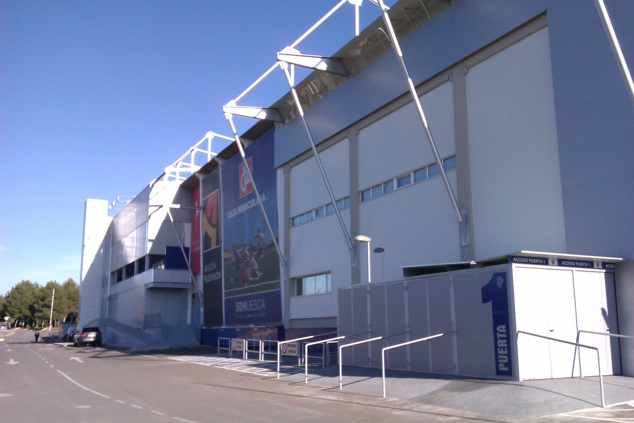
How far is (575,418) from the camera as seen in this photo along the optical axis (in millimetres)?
8938

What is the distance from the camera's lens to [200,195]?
42625 mm

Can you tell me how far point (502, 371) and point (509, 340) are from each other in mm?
755

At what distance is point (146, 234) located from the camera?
4597cm

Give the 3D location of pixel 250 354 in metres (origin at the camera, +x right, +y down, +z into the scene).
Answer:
(-3.29, 7.07, 26.28)

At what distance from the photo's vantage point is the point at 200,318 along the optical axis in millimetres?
41469

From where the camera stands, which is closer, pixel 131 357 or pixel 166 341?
pixel 131 357

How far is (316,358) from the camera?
22359mm

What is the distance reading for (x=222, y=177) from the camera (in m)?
38.3

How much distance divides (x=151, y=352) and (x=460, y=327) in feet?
79.6

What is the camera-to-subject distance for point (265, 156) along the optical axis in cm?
3222

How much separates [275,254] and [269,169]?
16.8ft

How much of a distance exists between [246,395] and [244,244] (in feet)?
70.1

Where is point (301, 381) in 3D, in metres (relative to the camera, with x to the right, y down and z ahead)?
(-0.45, 5.00, 15.60)

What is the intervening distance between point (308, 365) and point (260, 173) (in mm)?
15901

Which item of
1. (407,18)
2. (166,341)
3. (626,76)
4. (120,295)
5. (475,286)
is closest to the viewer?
(626,76)

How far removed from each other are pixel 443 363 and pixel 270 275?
59.0 feet

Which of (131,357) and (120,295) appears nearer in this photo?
(131,357)

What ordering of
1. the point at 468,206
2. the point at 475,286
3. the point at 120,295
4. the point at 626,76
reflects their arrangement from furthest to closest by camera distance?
the point at 120,295 > the point at 468,206 > the point at 475,286 > the point at 626,76

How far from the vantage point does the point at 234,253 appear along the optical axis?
3597 centimetres

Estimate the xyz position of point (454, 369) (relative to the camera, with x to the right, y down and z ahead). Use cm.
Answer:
(353, 404, 1362)

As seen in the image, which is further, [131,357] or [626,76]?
[131,357]

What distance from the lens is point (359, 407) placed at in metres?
11.2
